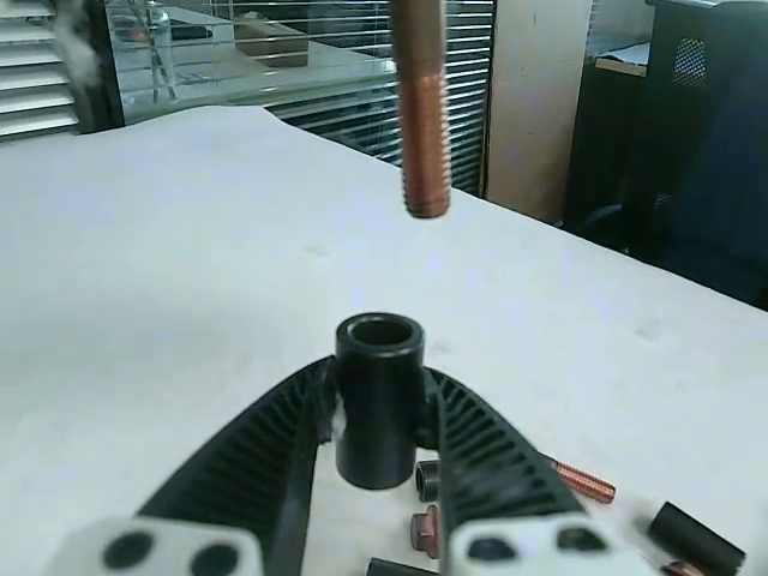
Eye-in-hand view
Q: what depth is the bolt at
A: 25.0 cm
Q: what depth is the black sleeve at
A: 12.1 cm
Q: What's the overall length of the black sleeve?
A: 4.2 cm
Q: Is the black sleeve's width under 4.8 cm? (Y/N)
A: Y
